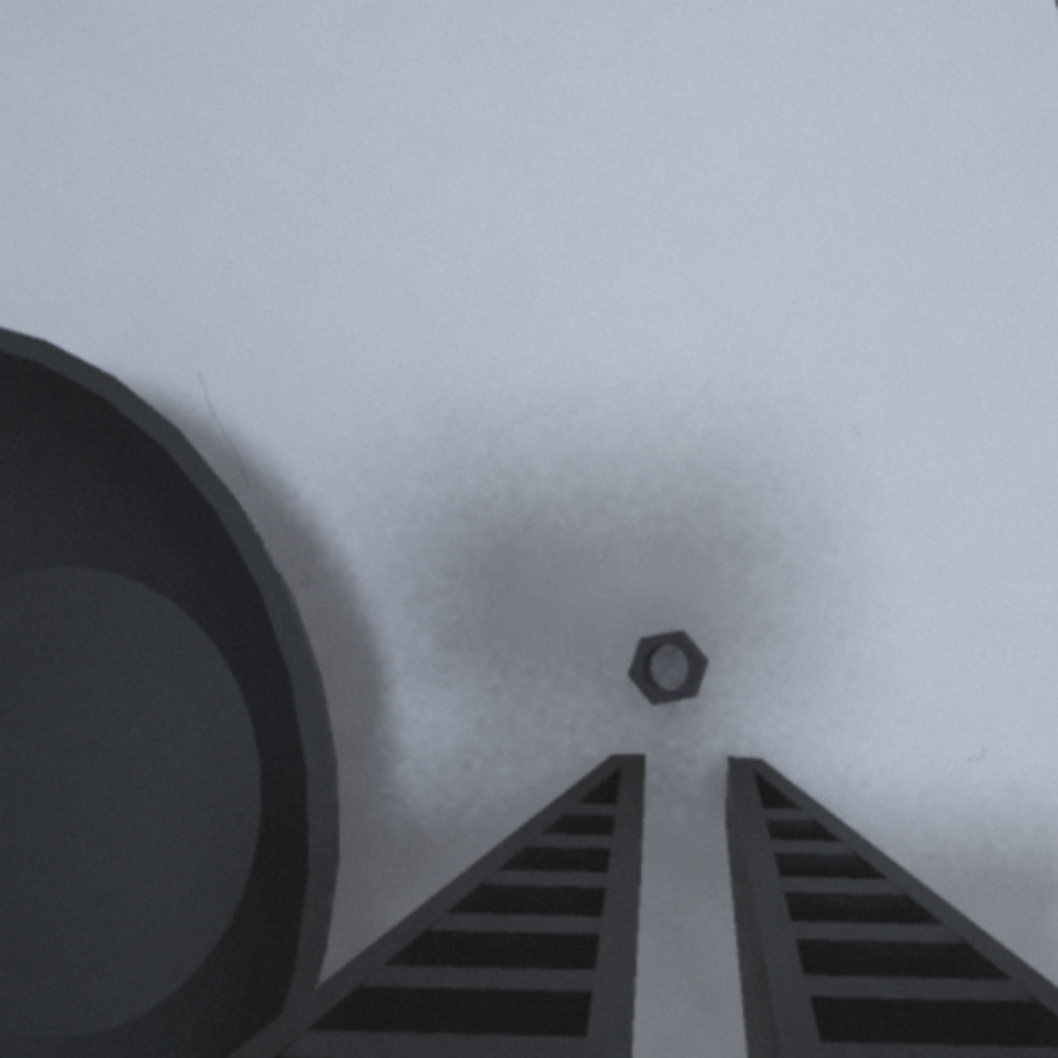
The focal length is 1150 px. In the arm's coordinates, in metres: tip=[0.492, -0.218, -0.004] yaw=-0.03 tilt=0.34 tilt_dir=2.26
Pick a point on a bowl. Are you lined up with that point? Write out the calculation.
Bowl: at (16, 715)
Going straight down, the gripper lands at: (690, 784)
Error right in the image ~ -0.110 m
Error up in the image ~ 0.006 m
Image right, in the arm's axes = (cos(yaw), sin(yaw)) = (cos(-0.03), sin(-0.03)) = (1.000, -0.030)
Image up, in the arm's axes = (-sin(yaw), cos(yaw)) = (0.030, 1.000)
Move = error right * image right + error up * image up = -0.110 * (1.000, -0.030) + 0.006 * (0.030, 1.000) = (-0.110, 0.009) m
New position = tip + move = (0.492, -0.218) + (-0.110, 0.009) = (0.382, -0.209) m
Length of the move = sqrt((-0.110)**2 + 0.009**2) = 0.110 m
Lined up (within 0.02 m)? 0.110 >= 0.02, so no
